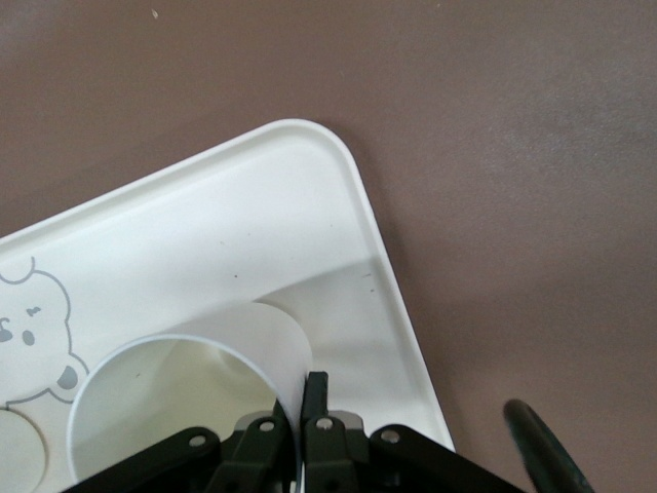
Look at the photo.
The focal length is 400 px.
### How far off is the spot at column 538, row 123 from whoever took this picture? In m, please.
Estimated at 0.184 metres.

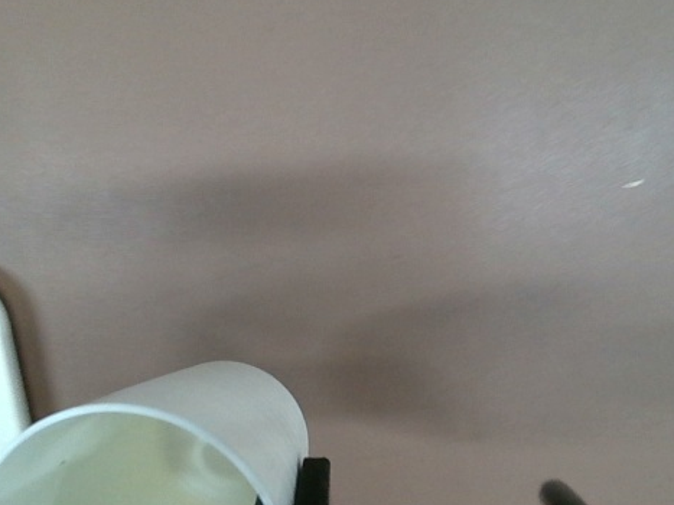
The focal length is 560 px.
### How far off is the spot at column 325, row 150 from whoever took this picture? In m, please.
Estimated at 0.255 metres.

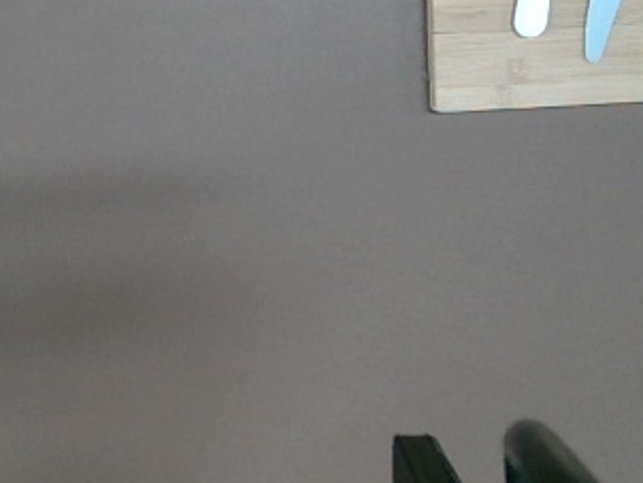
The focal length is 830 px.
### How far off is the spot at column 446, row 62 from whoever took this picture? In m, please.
Estimated at 0.582 metres.

